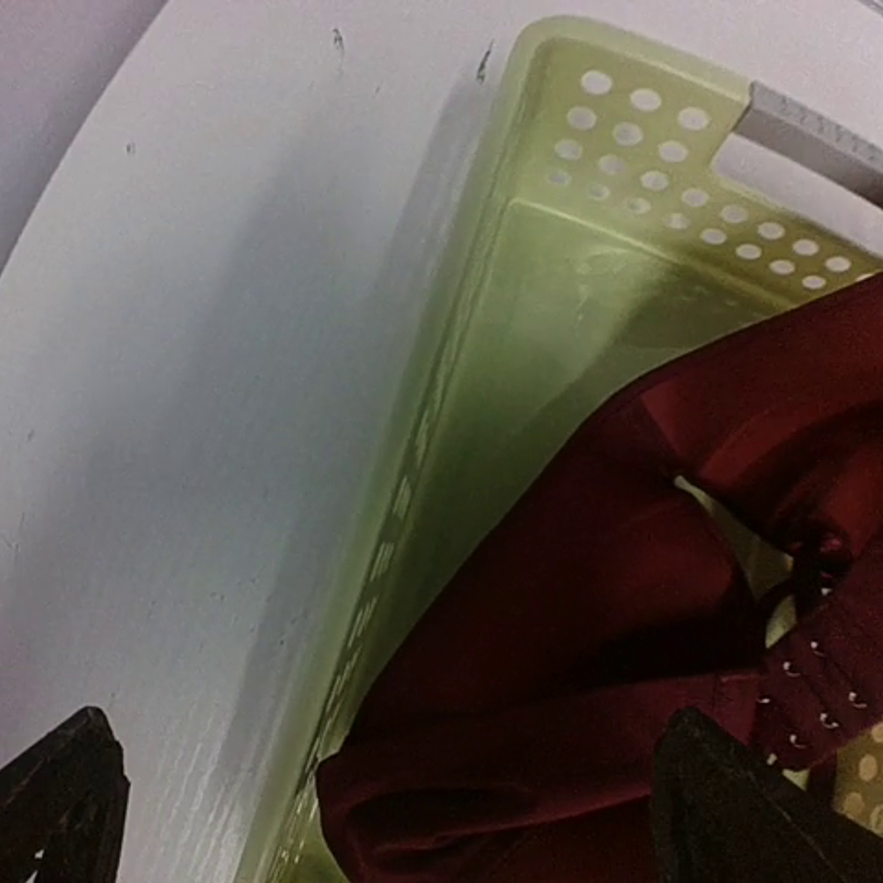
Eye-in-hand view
**Mirror this picture across its vertical midline: is the dark red garment seen at (837, 422) now right or left of centre?**
left

**When the basket seen at (604, 256) is dragged toward the photo's centre, which side of it trails, left or right?**
right

**Sliding the basket seen at (604, 256) straight sideways out of the frame, which way is the longer trip, left or right?**
left

